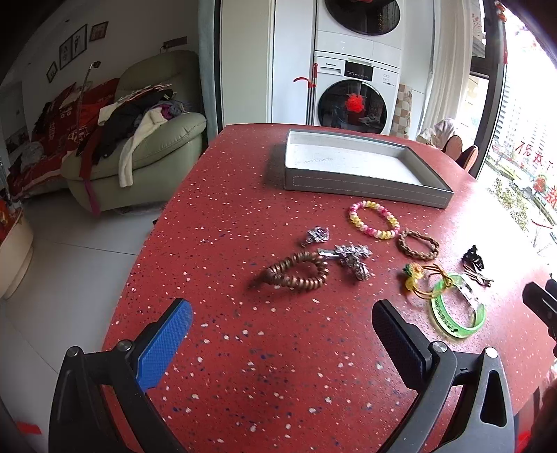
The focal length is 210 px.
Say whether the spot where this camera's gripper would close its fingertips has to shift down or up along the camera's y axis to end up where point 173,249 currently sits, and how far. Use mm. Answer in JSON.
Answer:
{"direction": "up", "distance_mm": 22}

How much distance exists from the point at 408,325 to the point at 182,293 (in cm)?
18.0

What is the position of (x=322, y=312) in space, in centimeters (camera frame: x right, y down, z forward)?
(3.5, 6.2, 17.0)

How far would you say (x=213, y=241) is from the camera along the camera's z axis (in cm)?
23.0

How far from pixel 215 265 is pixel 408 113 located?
5.629ft

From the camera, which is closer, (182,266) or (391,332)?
(391,332)

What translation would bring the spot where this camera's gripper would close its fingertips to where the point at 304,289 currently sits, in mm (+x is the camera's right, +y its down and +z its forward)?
(21, 10, 56)

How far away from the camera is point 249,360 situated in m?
0.14

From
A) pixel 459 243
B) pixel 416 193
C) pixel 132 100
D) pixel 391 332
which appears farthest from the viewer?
pixel 132 100

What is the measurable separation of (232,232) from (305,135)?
1.023 ft

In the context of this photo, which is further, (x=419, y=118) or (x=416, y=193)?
(x=419, y=118)

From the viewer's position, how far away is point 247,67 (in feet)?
2.79

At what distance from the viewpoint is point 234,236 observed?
0.24 meters

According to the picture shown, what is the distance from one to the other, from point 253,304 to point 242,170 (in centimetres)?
25.1

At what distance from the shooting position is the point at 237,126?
56.4cm

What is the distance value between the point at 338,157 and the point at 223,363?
1.273 ft

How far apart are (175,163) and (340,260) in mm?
981

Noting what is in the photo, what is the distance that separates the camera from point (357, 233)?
0.24 metres

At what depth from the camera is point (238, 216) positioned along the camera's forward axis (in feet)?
0.85

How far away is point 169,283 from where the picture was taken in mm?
187

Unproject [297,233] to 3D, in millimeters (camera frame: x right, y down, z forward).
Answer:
(18, -6, 240)

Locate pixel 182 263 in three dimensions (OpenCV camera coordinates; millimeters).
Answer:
(-102, 26, 206)

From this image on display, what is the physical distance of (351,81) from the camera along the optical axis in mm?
1066

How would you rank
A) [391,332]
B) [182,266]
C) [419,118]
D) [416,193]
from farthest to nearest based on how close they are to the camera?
[419,118], [416,193], [182,266], [391,332]

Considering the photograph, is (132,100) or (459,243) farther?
(132,100)

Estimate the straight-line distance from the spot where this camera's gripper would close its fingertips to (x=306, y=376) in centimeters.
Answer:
6.7

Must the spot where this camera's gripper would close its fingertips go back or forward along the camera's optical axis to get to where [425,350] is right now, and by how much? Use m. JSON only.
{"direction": "back", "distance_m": 0.069}
